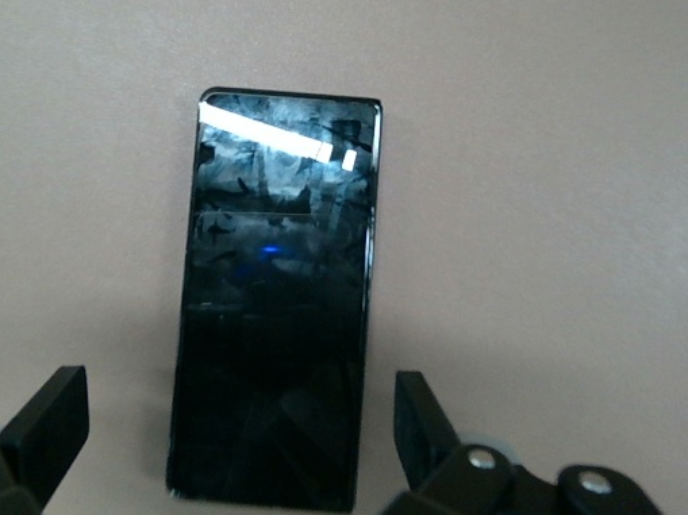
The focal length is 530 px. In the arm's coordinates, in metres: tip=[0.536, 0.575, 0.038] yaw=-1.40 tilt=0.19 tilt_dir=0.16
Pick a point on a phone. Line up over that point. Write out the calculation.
Phone: pixel (277, 299)
Spot straight below the gripper: (250, 361)
Gap right in the image: about 0.010 m
Gap up in the image: about 0.023 m
Image right, in the arm's axes = (cos(yaw), sin(yaw)) = (cos(-1.40), sin(-1.40)) = (0.170, -0.985)
Image up, in the arm's axes = (-sin(yaw), cos(yaw)) = (0.985, 0.170)
Move = gap right * image right + gap up * image up = 0.010 * (0.170, -0.985) + 0.023 * (0.985, 0.170) = (0.024, -0.006) m
Goal = tip + move = (0.536, 0.575) + (0.024, -0.006) = (0.560, 0.569) m
Distance to move = sqrt(0.024^2 + (-0.006)^2) = 0.025 m
Lined up already (within 0.02 m)? 0.025 >= 0.02, so no
